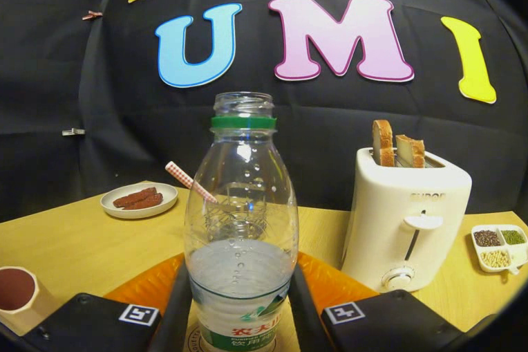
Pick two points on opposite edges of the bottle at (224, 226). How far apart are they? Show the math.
True size ~ 5.4 cm
Endpoints: (185, 226), (297, 226)
Apparent size = 297 - 185 = 112 px
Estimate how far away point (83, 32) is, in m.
0.762
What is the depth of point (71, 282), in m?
0.212
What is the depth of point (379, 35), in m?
0.374
